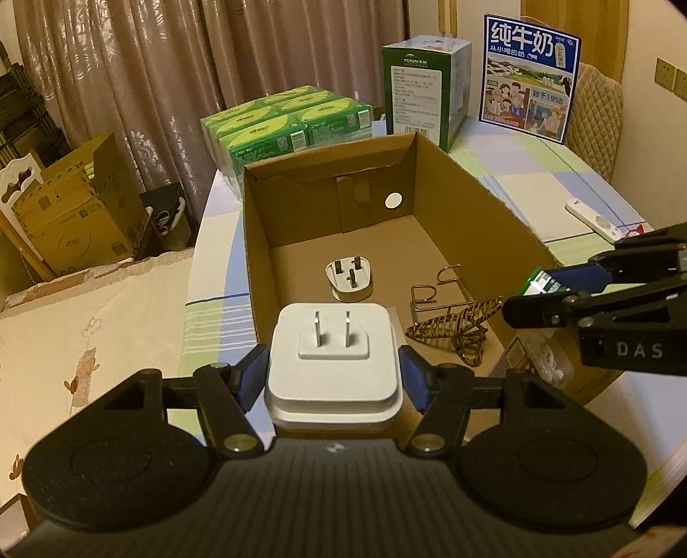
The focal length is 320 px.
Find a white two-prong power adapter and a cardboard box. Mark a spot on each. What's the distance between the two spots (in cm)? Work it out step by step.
White two-prong power adapter: pixel (335, 371), depth: about 12.6 cm
Cardboard box: pixel (425, 70), depth: about 45.2 cm
Difference across the image: about 41.3 cm
Depth difference = 45.2 - 12.6 = 32.6 cm
Distance = sqrt(difference across the image^2 + depth difference^2) = sqrt(41.3^2 + 32.6^2) = 52.6 cm
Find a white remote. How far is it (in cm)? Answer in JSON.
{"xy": [580, 210], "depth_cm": 40.4}
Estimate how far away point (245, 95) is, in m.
1.24
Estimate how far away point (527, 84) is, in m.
0.53
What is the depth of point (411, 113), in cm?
52.8
